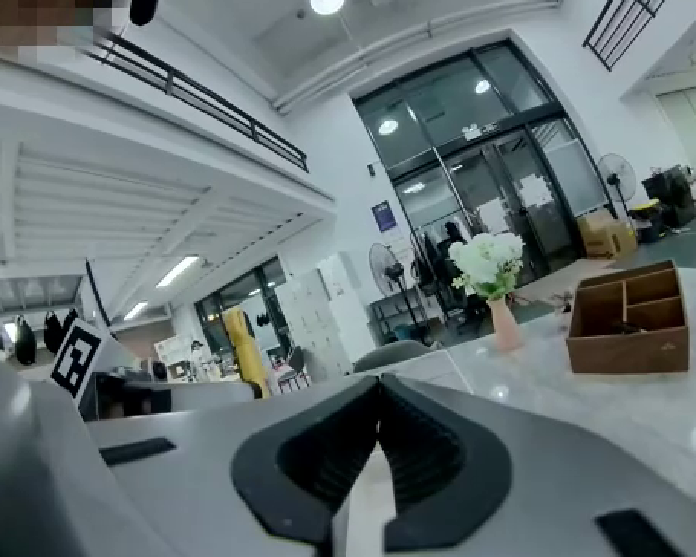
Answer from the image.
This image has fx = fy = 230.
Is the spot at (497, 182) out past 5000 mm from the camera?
no
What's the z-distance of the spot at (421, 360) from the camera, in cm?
48.6 cm
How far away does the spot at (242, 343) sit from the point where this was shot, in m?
0.192 m
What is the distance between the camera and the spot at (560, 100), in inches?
91.2 in
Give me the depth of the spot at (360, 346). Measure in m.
3.403 m
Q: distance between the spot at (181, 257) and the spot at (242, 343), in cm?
392.8 cm
